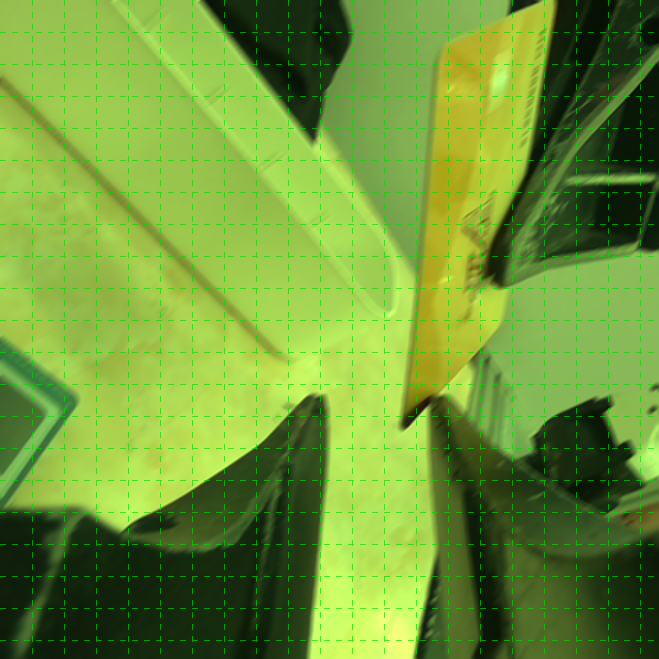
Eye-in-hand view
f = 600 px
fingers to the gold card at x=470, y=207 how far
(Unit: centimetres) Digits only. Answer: 5.6
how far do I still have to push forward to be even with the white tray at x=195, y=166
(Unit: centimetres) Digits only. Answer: 19.4
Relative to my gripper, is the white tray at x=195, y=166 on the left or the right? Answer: left
